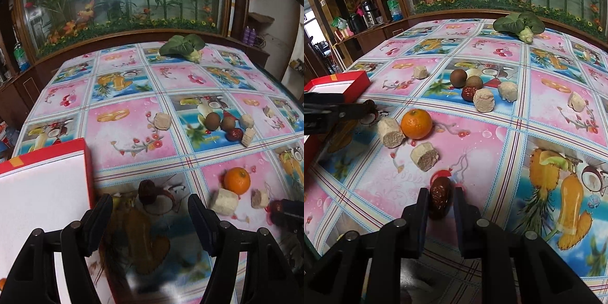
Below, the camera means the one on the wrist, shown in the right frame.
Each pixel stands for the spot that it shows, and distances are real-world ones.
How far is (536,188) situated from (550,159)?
1.37 inches

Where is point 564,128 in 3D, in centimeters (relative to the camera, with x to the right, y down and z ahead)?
(13.1, -2.8, 15.7)

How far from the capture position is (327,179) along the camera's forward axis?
147 millimetres

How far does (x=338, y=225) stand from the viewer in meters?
0.115

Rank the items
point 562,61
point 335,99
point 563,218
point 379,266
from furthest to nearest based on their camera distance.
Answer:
point 562,61, point 335,99, point 563,218, point 379,266

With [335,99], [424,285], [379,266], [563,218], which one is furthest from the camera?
[335,99]

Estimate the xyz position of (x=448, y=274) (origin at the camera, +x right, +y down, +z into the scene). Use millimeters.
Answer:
(-3, 89, 91)

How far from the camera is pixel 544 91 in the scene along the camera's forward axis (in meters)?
0.194

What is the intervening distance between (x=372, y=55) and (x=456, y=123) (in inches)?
15.15

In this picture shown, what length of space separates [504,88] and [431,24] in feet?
1.739

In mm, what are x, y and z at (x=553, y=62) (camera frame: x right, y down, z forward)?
(211, -184, 249)

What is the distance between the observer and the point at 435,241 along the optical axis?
0.107 m

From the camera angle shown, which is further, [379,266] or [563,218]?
[563,218]

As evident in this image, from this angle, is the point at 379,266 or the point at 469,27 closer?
the point at 379,266

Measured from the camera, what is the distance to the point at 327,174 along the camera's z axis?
15.1cm

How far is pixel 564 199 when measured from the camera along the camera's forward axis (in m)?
0.115

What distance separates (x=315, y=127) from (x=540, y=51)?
430 millimetres

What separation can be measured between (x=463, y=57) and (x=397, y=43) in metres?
0.277

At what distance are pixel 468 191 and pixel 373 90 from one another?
23.9cm

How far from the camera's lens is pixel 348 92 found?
20.9 cm

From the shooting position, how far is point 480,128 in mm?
167

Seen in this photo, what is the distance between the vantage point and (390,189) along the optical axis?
137mm

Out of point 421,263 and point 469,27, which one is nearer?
point 421,263
